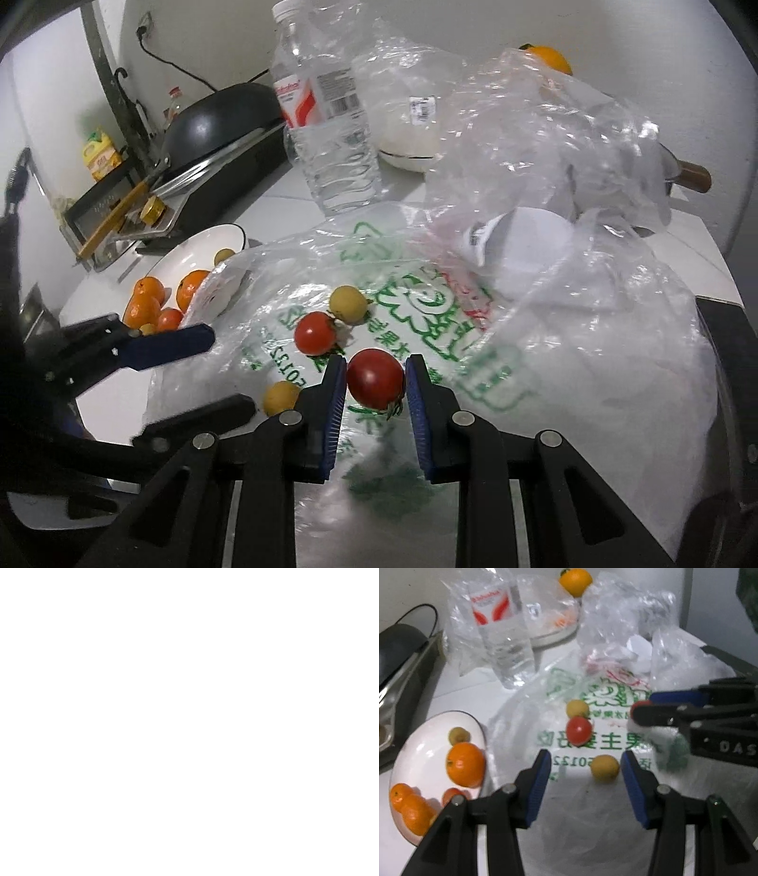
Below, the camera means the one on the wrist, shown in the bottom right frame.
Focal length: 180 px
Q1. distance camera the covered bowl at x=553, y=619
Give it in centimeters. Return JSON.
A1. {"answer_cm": 30.3}

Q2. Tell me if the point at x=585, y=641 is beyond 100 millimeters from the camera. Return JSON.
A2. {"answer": true}

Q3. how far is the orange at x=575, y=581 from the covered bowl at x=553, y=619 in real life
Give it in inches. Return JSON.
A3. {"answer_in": 7.5}

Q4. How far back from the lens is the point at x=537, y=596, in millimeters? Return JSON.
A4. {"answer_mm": 283}

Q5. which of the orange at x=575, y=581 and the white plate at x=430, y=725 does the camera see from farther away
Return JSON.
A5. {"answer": "orange"}

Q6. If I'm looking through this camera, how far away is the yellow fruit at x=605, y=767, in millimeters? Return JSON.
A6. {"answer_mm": 146}

